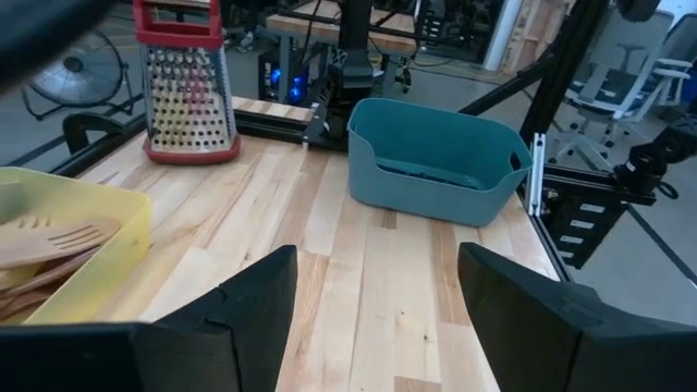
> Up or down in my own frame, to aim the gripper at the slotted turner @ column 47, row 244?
down
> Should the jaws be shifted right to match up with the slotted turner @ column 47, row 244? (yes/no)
No
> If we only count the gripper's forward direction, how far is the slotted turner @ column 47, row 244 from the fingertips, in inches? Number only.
9.3
